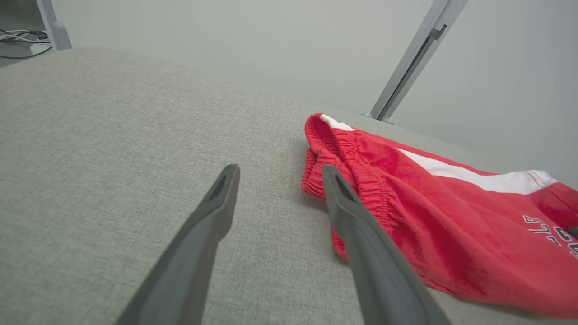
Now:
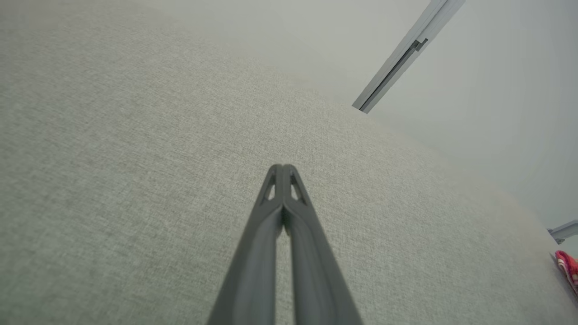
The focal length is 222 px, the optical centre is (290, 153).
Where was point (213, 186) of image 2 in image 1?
hidden
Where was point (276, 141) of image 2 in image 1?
[280, 198]
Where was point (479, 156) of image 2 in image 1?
[529, 144]
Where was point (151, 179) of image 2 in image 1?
[119, 297]
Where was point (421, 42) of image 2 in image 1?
[439, 30]
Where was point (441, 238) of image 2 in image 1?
hidden
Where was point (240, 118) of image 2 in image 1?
hidden
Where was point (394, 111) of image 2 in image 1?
[420, 110]
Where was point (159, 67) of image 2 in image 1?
[138, 129]
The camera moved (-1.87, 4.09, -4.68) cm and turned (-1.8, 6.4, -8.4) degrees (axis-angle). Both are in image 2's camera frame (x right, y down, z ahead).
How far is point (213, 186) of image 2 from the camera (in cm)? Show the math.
Match in image 1: hidden, so can't triangulate
Depth: about 16.7 cm
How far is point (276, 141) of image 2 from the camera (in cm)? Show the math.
Match in image 1: (280, 198)
Lens distortion: small
With the camera's turn undone = (280, 198) rotated by (1.8, -6.4, 8.4) degrees = (249, 188)
Parallax in y = 188 - 141 = 47 px
Pixels from centre = 188 - 153 = 35 px
Depth = (focal length * move down - pixels from centre * move ahead) / parallax = (222 * 4.09 - 35 * (-4.68)) / 47 = (907.98 - (-163.8)) / 47 = 1071.78 / 47 = 22.8 cm
